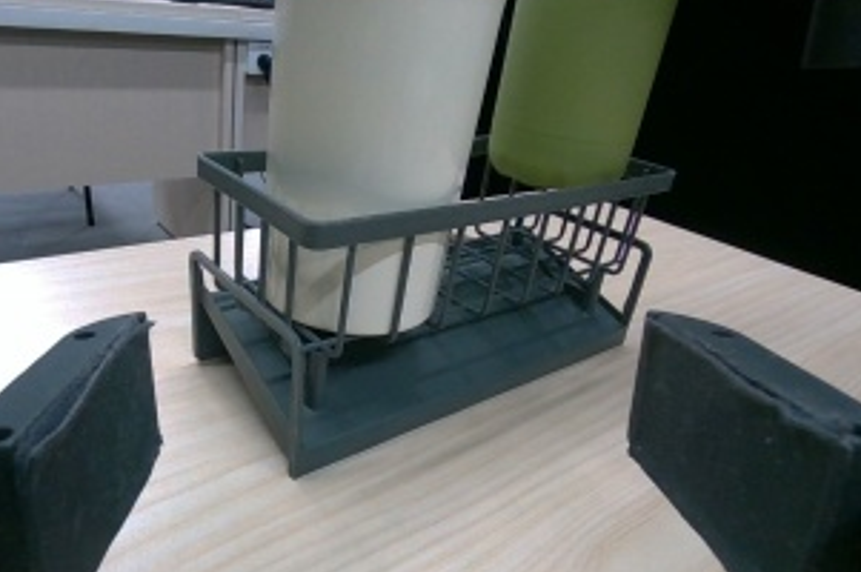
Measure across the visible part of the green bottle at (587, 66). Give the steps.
True span: about 6.7 cm
Endpoints: (506, 51), (649, 79)
Span in pixels = sqrt((649 - 506)^2 + (79 - 51)^2) = 146 px
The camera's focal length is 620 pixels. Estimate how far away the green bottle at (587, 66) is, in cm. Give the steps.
Depth = focal length * true span / span in pixels = 620 * 6.7 / 146 = 28.5 cm
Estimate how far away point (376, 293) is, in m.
0.239
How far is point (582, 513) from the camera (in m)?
0.244
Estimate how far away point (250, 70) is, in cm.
157.8
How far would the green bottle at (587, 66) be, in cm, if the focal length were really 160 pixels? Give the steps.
Depth = focal length * true span / span in pixels = 160 * 6.7 / 146 = 7.3 cm
